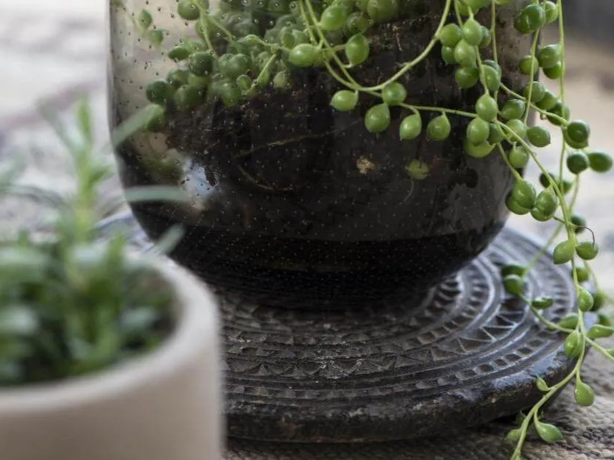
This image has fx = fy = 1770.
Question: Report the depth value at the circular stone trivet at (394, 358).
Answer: roughly 570 millimeters

